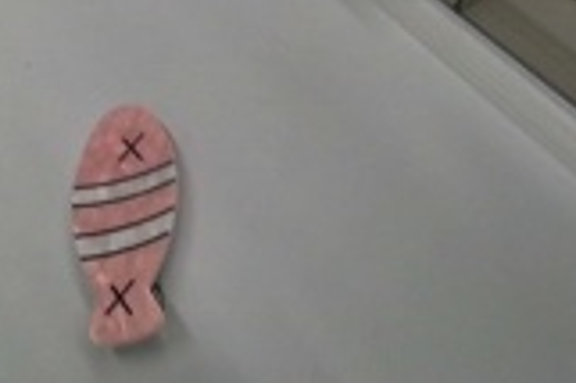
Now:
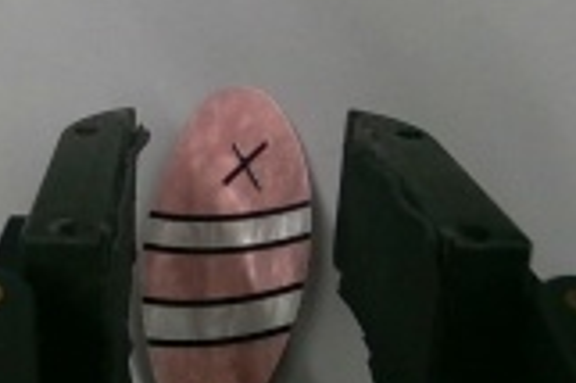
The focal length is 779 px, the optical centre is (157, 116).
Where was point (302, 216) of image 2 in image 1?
[169, 169]
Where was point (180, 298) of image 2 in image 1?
[100, 230]
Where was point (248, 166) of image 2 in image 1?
[134, 148]
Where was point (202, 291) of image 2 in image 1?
[110, 221]
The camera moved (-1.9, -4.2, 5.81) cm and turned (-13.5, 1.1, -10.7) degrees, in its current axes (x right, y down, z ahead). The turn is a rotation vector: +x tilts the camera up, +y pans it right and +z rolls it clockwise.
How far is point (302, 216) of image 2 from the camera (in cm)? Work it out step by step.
Match in image 1: (169, 169)
Lens distortion: small
Corrected for the turn = (169, 169) rotated by (13.5, -1.1, 10.7) degrees = (161, -15)
Parallax in y = -15 − 216 = -231 px
Pixels from centre = -15 − 116 = -131 px
Depth = (focal length × move down − pixels from centre × move ahead) ÷ parallax = (779 × (-4.2) − (-131) × 5.81) ÷ (-231) = (-3271.8 − (-761.11)) ÷ (-231) = -2510.69 ÷ (-231) = 10.9 cm
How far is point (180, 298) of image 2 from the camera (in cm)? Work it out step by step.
Match in image 1: (100, 230)
Lens distortion: small
Corrected for the turn = (100, 230) rotated by (13.5, -1.1, 10.7) degrees = (82, 33)
Parallax in y = 33 − 298 = -265 px
Pixels from centre = 33 − 116 = -83 px
Depth = (focal length × move down − pixels from centre × move ahead) ÷ parallax = (779 × (-4.2) − (-83) × 5.81) ÷ (-265) = (-3271.8 − (-482.23)) ÷ (-265) = -2789.57 ÷ (-265) = 10.5 cm
